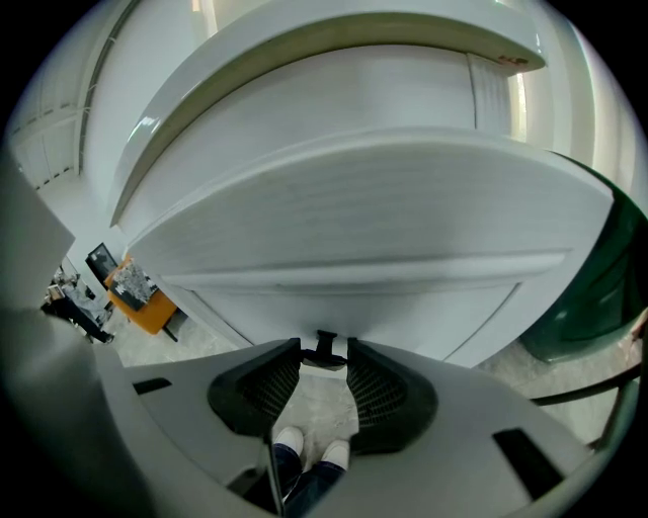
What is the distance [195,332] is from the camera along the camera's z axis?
76.3 cm

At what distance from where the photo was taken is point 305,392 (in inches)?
17.76

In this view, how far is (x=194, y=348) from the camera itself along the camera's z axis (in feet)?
2.225

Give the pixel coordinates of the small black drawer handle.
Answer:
[326,350]

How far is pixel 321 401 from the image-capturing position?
419 millimetres

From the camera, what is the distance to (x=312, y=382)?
1.549ft

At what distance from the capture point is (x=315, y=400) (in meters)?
0.424

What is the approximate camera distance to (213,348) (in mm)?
675
